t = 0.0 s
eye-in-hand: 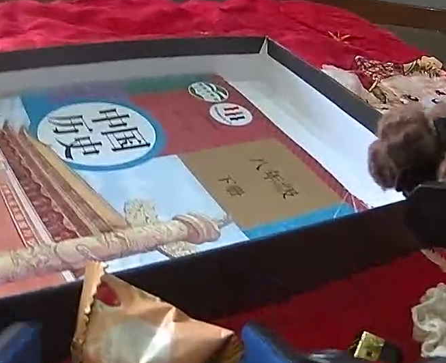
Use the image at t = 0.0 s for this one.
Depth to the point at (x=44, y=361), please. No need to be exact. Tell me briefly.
17 cm or so.

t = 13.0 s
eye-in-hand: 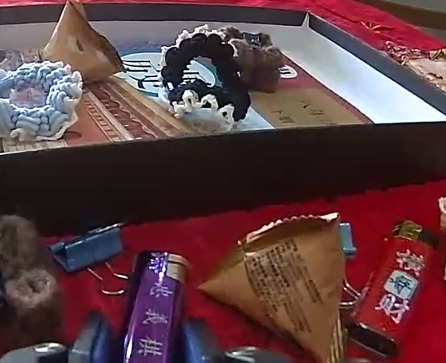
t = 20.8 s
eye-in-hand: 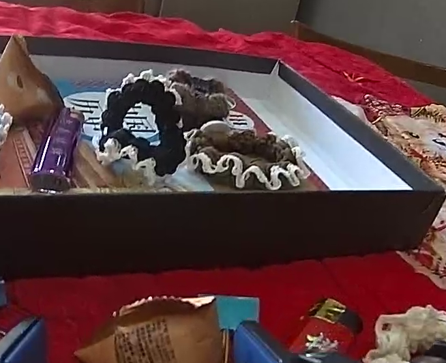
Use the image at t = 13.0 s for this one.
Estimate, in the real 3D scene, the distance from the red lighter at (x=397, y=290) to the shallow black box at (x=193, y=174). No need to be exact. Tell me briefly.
Around 10 cm, point to point.

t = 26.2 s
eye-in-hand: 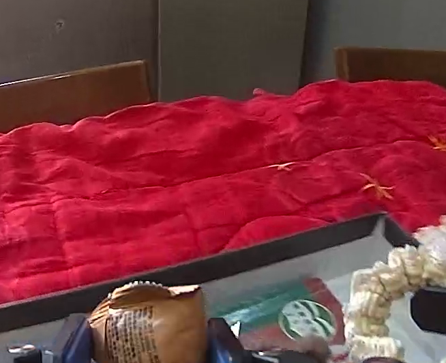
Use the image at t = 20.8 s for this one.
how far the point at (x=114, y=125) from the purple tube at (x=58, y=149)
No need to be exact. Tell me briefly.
My estimate is 5 cm.

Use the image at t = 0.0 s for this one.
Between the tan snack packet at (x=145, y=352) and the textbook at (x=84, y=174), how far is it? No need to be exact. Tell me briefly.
About 15 cm, straight-line.

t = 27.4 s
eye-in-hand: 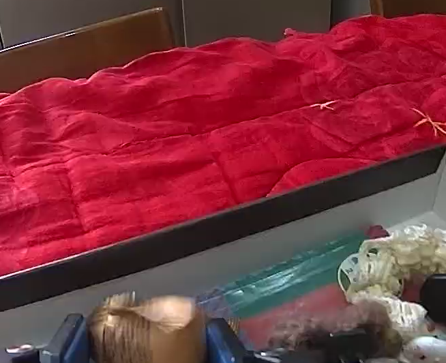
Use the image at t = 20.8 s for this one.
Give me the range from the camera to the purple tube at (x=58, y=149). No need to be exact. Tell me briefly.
That's 25 cm.

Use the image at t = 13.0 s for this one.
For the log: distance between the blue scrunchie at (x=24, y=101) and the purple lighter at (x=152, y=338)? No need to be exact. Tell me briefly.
Roughly 17 cm.

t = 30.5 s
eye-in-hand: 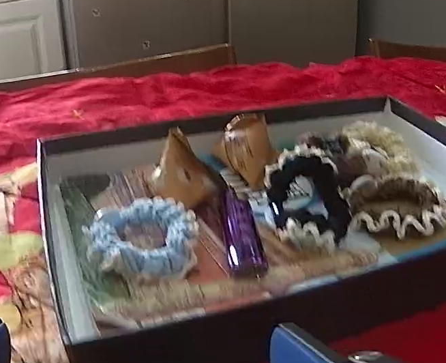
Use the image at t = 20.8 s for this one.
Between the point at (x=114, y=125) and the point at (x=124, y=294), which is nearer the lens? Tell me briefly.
Looks like the point at (x=124, y=294).

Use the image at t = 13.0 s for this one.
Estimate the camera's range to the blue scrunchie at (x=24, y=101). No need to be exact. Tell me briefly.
The depth is 26 cm.

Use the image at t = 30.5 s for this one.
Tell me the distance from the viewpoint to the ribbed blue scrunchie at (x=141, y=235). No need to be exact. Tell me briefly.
I'd say 30 cm.

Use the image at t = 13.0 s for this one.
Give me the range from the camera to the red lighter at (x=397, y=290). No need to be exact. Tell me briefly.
I'd estimate 20 cm.

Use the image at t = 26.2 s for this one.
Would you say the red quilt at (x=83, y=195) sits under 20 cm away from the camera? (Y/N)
N

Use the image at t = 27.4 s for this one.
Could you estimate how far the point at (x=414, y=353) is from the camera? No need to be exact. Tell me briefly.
Somewhere near 16 cm.

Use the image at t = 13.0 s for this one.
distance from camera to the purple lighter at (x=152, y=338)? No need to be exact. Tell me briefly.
The camera is 13 cm from the purple lighter at (x=152, y=338).

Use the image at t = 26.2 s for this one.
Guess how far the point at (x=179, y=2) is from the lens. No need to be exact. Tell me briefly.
It's 124 cm away.

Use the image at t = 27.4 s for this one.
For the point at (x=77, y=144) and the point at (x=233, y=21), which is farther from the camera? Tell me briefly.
Looks like the point at (x=233, y=21).

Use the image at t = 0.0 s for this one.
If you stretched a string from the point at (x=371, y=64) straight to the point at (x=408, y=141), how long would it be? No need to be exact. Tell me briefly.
I'd say 39 cm.

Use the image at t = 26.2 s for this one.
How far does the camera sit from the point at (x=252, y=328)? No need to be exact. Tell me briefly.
Looks like 24 cm.

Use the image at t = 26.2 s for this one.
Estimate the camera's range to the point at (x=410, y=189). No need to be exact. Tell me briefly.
Its depth is about 37 cm.

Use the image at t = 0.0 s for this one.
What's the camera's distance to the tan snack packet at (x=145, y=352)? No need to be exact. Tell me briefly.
14 cm, roughly.

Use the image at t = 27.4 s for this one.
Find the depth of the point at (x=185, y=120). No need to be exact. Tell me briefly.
Roughly 33 cm.

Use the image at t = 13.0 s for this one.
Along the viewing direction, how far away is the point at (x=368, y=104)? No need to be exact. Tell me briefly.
The camera is 37 cm from the point at (x=368, y=104).

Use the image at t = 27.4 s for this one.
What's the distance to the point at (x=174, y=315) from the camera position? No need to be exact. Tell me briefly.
Maybe 14 cm.

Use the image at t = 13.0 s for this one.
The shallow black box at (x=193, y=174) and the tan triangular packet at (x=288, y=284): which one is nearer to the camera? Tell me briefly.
The tan triangular packet sits closer.

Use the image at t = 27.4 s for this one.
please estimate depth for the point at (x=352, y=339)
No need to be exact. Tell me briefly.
Estimated at 15 cm.

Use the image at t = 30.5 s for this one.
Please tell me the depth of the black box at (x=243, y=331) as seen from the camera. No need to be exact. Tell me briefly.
The camera is 21 cm from the black box at (x=243, y=331).

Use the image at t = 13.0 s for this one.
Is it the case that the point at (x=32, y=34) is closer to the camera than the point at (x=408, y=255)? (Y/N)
N

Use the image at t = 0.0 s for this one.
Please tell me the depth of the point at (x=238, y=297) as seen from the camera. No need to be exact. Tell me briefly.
I'd say 20 cm.

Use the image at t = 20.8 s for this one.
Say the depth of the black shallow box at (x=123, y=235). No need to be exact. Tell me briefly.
Around 20 cm.

